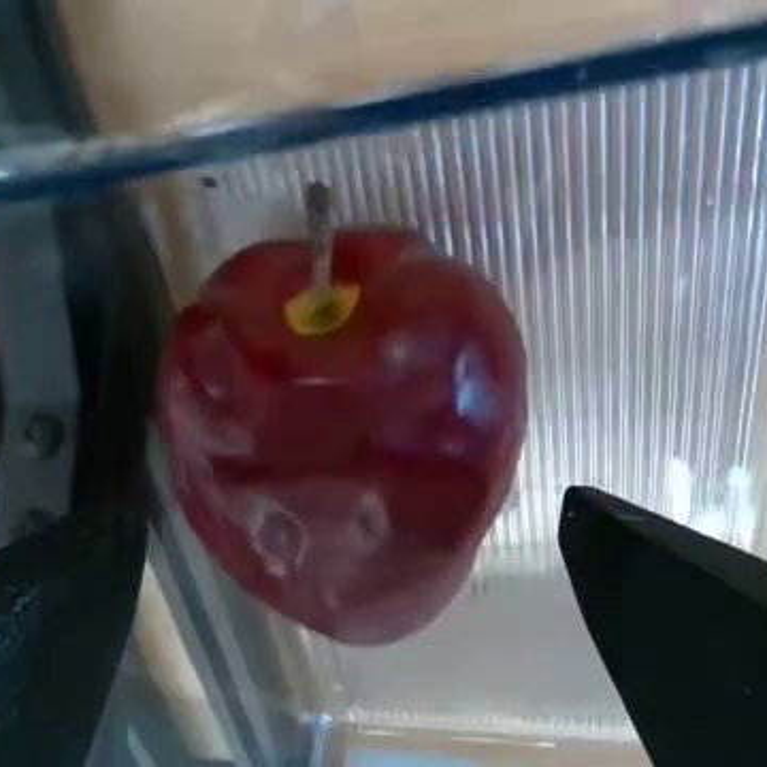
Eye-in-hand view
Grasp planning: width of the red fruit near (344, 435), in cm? 6.6 cm wide.
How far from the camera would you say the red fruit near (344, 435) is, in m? I'd say 0.114 m.
